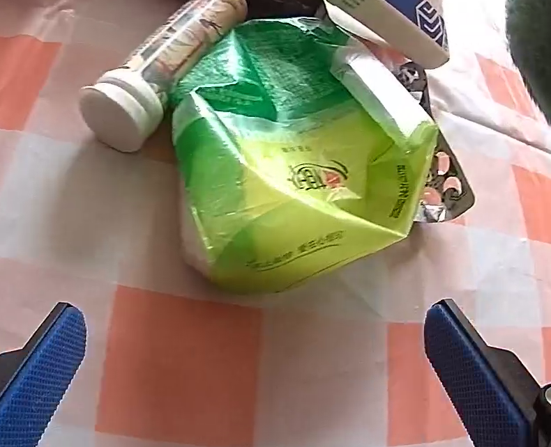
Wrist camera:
### Need depth of the spot at x=378, y=17 from the camera. I need it in millimetres.
200 mm

### Tell me how far into the scene the foil blister pack at x=447, y=187 sits, measured from the camera. I need it in millimetres.
202 mm

### Can you tell how far the white-capped tube at x=167, y=60 is from the camera (millimetres)?
170 mm

